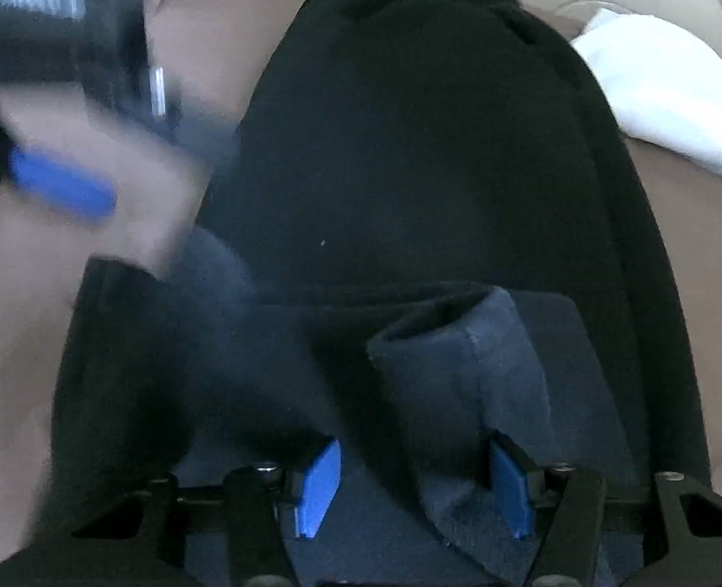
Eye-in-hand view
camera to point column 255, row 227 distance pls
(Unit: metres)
0.20 metres
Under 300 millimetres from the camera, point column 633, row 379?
yep
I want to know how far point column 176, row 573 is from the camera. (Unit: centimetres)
6 centimetres
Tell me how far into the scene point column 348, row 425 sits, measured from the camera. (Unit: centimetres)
15 centimetres
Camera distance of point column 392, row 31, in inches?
12 inches
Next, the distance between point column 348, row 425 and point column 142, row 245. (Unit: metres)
0.17 metres
